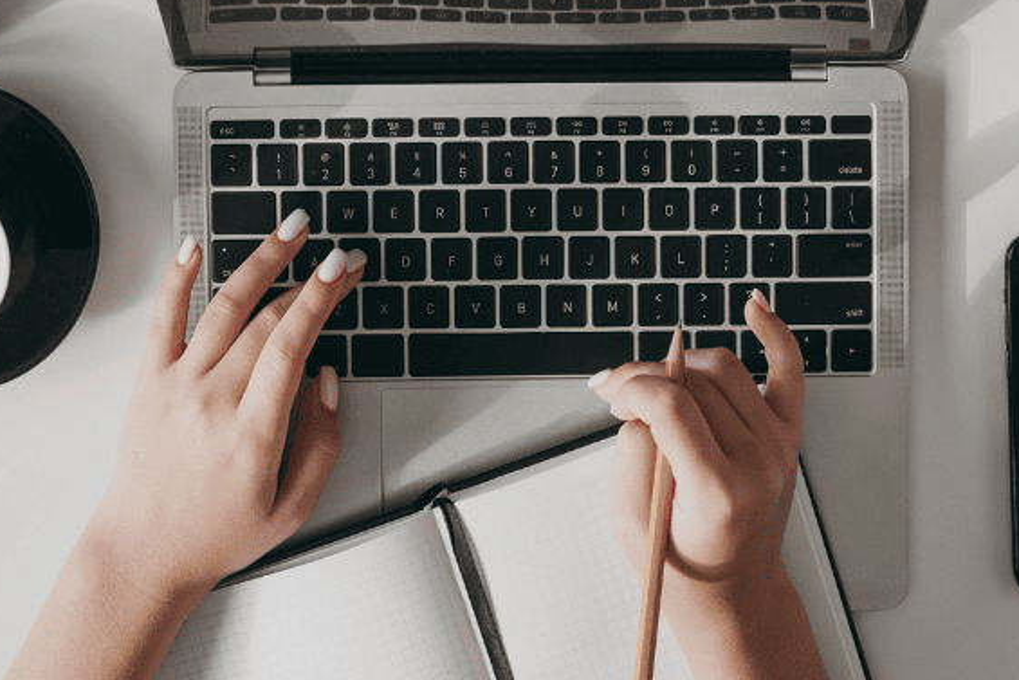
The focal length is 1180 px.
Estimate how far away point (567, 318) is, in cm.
48.6
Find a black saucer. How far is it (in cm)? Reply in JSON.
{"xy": [11, 190], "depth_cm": 47.7}
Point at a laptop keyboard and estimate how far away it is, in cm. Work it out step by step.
Position in the image: (559, 231)
Opposite edges: (213, 215), (873, 248)
Apparent size = sqrt((873 - 213)^2 + (248 - 215)^2) = 661 px
Real size: about 27.2 cm
Distance from the camera = focal length * real size / apparent size = 1180 * 27.2 / 661 = 48.6 cm
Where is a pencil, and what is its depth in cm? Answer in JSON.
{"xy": [651, 605], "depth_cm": 42.0}
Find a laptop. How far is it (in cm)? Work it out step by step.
Position in the image: (565, 159)
Opposite edges: (175, 58), (904, 246)
Apparent size = sqrt((904 - 175)^2 + (246 - 58)^2) = 753 px
Real size: about 30.8 cm
Distance from the camera = focal length * real size / apparent size = 1180 * 30.8 / 753 = 48.3 cm
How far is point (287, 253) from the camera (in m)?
0.470
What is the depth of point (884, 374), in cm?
48.7
